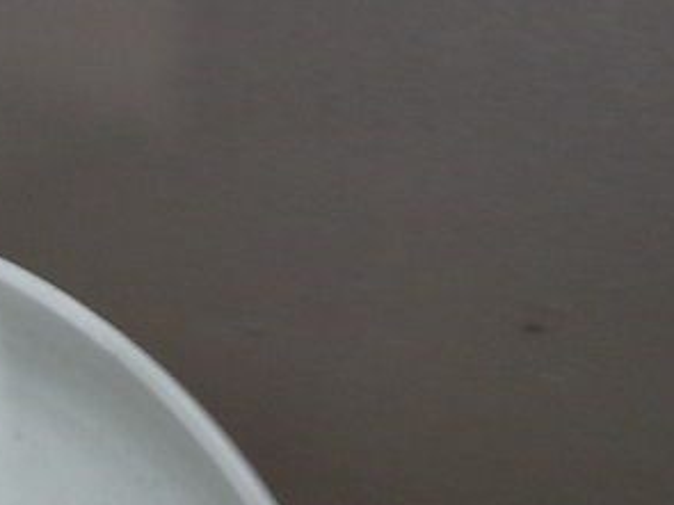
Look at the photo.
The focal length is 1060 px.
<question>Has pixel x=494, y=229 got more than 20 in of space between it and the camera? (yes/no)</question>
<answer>no</answer>
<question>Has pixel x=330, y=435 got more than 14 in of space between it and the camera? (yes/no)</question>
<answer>no</answer>
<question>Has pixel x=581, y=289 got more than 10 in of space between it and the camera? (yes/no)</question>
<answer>no</answer>
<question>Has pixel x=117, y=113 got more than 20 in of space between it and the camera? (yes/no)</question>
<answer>no</answer>
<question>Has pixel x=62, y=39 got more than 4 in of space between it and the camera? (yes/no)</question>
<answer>yes</answer>
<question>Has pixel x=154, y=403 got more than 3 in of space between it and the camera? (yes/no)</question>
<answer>yes</answer>
